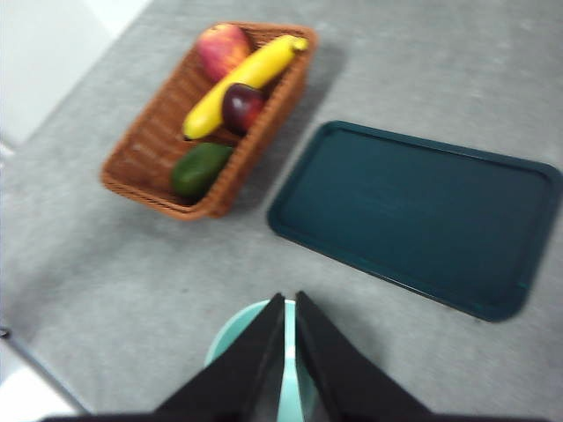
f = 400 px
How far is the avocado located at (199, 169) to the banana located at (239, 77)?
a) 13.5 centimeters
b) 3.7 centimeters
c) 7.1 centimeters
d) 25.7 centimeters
a)

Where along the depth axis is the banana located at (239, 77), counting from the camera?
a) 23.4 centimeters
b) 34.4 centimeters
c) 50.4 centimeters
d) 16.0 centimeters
c)

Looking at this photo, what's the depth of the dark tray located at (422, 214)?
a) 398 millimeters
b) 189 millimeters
a)

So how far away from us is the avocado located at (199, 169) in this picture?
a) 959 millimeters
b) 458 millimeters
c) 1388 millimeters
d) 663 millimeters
b)

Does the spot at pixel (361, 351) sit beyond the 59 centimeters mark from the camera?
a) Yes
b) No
b)

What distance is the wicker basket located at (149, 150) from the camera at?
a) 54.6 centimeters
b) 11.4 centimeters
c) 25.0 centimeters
a)

